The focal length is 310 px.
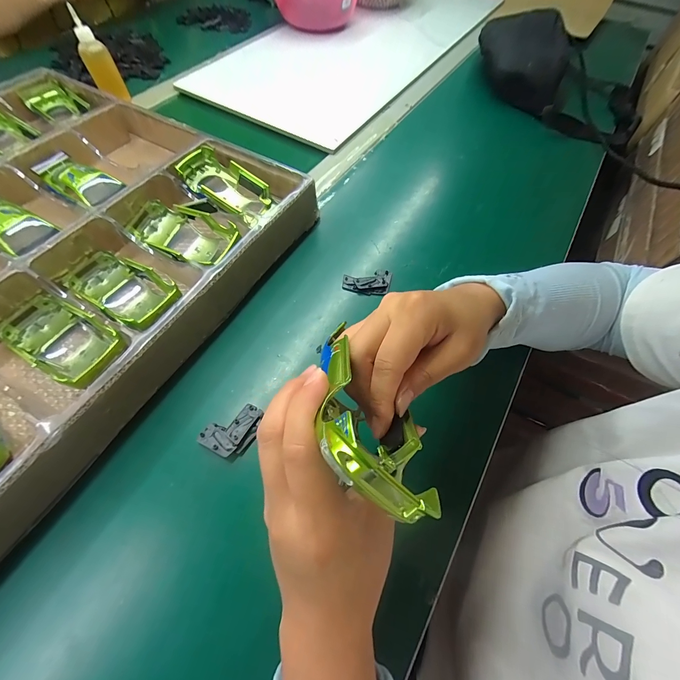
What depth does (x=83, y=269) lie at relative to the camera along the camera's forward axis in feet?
1.030

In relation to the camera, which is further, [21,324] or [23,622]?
[21,324]

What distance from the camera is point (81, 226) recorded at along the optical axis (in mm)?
300

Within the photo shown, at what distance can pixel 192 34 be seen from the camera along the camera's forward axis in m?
0.643

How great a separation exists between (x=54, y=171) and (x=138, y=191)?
11.9cm

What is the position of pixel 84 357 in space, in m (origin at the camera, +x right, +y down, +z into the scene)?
(-0.226, 0.015, 0.278)

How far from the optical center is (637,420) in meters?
0.250

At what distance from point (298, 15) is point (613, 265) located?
0.693 metres

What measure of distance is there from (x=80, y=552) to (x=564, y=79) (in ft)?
3.133

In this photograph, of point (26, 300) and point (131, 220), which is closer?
point (26, 300)

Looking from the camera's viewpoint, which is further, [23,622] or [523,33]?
[523,33]

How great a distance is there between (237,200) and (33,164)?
0.222 meters

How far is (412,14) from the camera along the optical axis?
701mm

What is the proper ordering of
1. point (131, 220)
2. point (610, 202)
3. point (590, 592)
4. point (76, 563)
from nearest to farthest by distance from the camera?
point (590, 592), point (76, 563), point (131, 220), point (610, 202)

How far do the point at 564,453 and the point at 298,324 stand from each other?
0.294 m

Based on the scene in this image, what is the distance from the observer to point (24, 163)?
346 millimetres

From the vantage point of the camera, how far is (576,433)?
0.304m

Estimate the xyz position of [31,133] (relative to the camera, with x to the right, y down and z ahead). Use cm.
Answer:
(-38.8, -26.0, 39.5)

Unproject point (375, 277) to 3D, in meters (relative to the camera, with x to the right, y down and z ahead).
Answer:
(0.039, -0.068, 0.345)

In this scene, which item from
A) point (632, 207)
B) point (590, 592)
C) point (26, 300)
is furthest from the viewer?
point (632, 207)

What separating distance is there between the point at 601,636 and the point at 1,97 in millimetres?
768

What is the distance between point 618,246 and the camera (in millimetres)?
508

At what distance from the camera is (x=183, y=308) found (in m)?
0.262
